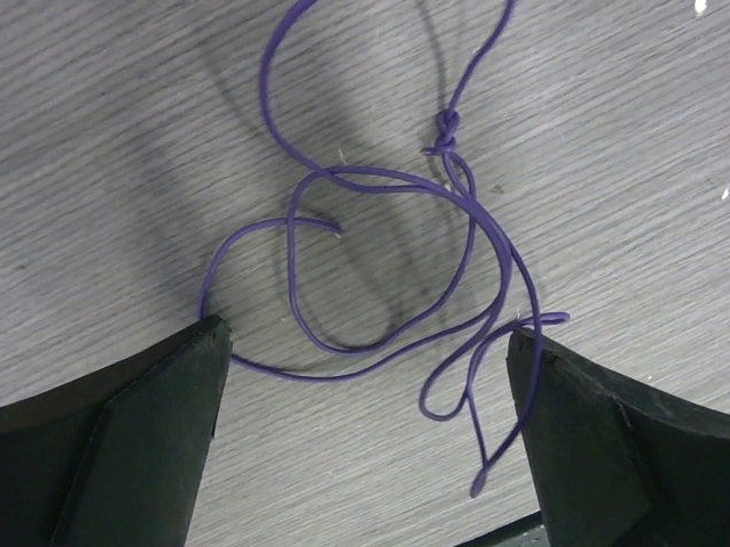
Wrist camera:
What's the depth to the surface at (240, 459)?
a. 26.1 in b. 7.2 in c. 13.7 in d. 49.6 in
b. 7.2 in
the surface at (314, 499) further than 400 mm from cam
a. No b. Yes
a. No
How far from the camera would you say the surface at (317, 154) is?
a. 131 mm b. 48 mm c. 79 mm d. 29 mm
a. 131 mm
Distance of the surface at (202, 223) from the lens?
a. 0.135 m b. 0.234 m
a. 0.135 m
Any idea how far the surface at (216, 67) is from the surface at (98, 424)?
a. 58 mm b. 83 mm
b. 83 mm
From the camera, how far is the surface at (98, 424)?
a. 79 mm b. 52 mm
a. 79 mm
